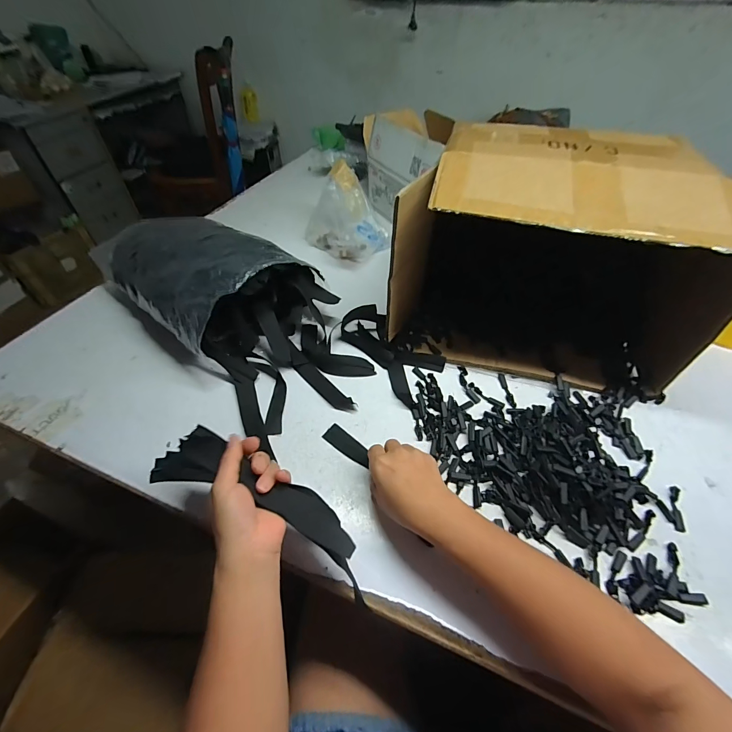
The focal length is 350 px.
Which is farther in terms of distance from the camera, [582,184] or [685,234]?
[582,184]

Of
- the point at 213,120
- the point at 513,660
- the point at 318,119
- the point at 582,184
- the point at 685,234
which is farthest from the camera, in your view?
the point at 318,119

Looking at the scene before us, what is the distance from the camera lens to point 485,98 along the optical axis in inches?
79.28

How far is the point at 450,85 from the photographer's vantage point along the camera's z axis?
1.995 m

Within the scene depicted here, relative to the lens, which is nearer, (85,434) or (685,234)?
(685,234)

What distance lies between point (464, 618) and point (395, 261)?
0.402 m

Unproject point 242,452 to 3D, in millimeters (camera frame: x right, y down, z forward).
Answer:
(-121, 84, 343)

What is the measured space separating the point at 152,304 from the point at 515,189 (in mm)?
530

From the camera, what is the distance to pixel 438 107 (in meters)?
2.077

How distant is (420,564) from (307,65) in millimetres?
2783

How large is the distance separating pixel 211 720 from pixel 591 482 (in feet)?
1.327

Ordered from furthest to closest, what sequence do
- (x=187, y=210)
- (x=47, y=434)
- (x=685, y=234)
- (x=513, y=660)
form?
(x=187, y=210) > (x=47, y=434) > (x=685, y=234) > (x=513, y=660)

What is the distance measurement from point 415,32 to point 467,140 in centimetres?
192.4

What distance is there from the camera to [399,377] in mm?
537

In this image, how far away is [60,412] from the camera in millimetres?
493

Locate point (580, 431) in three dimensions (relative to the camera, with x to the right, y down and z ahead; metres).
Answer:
(0.276, 0.084, 0.453)

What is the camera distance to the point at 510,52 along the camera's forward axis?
182.7 centimetres

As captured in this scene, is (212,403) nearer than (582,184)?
No

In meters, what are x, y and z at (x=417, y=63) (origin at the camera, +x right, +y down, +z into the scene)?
(0.283, -1.655, 1.924)

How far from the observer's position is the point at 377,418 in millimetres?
487

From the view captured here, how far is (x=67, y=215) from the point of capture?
193.6 cm

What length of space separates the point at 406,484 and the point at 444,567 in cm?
9.8

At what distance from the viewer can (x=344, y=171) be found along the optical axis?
731 millimetres
